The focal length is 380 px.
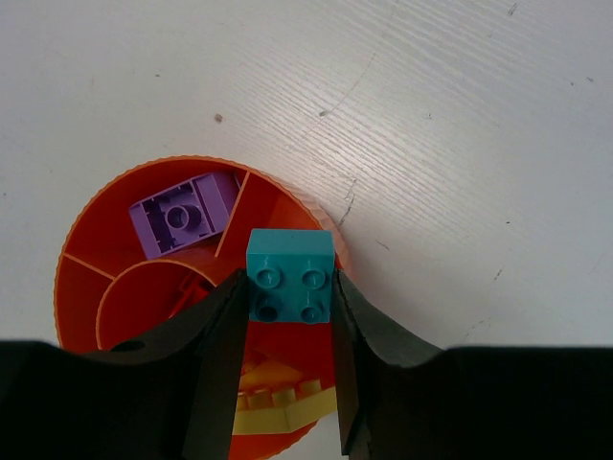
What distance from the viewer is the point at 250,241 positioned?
0.140 m

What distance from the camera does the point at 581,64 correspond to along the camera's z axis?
0.734 feet

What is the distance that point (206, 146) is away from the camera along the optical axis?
0.265 m

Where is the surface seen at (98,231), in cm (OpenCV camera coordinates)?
(-10.7, -0.2, 19.1)

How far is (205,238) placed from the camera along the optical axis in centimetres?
19.5

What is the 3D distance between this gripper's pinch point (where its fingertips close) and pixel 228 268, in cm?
3.0

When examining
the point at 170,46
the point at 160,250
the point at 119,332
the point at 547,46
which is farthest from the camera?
the point at 170,46

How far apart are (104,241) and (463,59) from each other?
0.237 metres

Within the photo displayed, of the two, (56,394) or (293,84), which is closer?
(56,394)

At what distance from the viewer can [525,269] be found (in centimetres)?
23.8

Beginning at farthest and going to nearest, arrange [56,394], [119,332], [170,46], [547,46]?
[170,46], [547,46], [119,332], [56,394]

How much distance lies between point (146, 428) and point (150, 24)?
28.8 cm

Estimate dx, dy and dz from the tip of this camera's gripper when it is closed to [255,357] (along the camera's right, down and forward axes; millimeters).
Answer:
(-17, 38, 18)

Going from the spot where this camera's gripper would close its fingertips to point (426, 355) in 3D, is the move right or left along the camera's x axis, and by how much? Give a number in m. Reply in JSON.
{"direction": "right", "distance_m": 0.029}

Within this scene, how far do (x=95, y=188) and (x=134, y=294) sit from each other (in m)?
0.156

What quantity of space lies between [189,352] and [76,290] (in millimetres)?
156

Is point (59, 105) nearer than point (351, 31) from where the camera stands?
No

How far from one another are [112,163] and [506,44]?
0.280 m

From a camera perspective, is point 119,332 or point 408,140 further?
point 408,140

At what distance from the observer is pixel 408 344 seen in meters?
0.077

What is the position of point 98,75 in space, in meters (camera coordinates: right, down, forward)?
(-0.154, -0.118, 0.274)

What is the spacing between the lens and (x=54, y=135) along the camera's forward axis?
284 mm

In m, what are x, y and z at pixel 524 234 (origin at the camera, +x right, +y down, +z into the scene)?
(0.138, -0.001, 0.236)

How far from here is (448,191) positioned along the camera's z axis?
242 millimetres

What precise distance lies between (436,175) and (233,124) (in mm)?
142

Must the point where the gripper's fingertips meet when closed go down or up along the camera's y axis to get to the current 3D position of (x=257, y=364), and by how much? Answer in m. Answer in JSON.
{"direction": "down", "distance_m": 0.041}

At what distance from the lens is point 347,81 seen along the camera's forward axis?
24.7cm
